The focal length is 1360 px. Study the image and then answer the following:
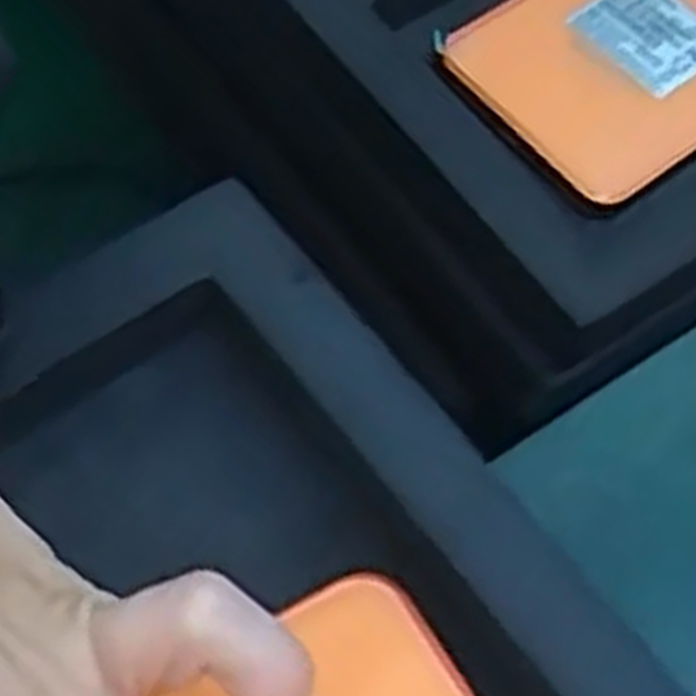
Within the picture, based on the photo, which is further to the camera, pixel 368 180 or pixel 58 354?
pixel 368 180

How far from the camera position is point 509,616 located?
0.869ft

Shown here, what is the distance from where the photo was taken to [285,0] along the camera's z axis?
40.9cm

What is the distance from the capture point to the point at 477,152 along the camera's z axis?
38.6 cm

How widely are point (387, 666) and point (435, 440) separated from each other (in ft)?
0.15

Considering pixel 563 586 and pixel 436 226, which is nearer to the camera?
pixel 563 586

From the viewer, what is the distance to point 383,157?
0.40 meters

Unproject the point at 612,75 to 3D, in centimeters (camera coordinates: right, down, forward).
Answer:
(8.2, -8.4, 41.5)

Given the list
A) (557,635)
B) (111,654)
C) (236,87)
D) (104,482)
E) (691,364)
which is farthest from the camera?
(236,87)

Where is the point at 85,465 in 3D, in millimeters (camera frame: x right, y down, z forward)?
(-57, 25, 299)

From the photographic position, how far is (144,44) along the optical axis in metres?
0.54

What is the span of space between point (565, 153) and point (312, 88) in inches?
3.24

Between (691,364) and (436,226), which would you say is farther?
(436,226)

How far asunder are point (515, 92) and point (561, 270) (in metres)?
0.07

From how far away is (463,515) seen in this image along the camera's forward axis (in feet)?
0.90

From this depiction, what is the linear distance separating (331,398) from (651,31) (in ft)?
0.65

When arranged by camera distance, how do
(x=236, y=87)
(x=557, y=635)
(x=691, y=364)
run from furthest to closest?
(x=236, y=87) → (x=691, y=364) → (x=557, y=635)

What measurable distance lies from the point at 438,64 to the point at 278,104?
0.07 m

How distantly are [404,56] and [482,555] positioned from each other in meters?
0.18

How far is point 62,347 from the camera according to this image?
0.30m

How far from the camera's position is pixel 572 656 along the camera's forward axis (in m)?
0.26

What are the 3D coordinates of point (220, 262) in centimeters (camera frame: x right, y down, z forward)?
(-2.8, -1.9, 30.3)

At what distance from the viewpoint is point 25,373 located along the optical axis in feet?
0.98
